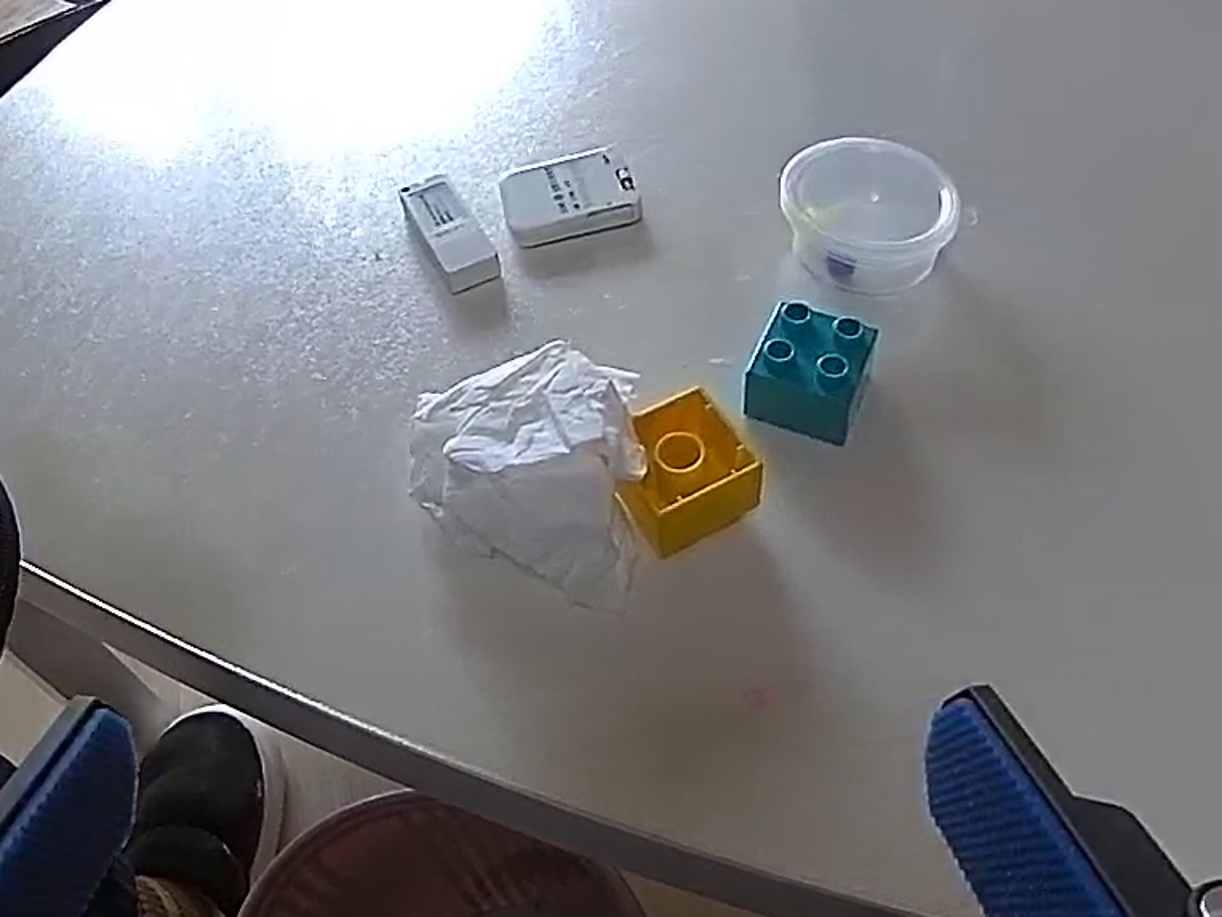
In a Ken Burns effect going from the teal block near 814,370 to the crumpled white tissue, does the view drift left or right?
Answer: left
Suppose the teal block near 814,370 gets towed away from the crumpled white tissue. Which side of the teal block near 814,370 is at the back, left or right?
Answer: left
